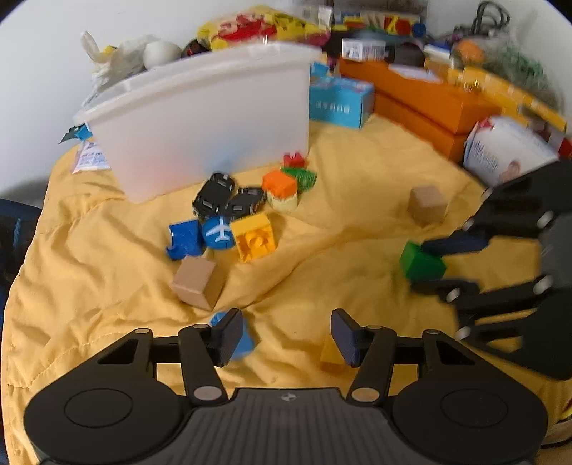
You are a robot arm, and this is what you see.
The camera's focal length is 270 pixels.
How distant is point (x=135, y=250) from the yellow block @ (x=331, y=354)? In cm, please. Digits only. 20.1
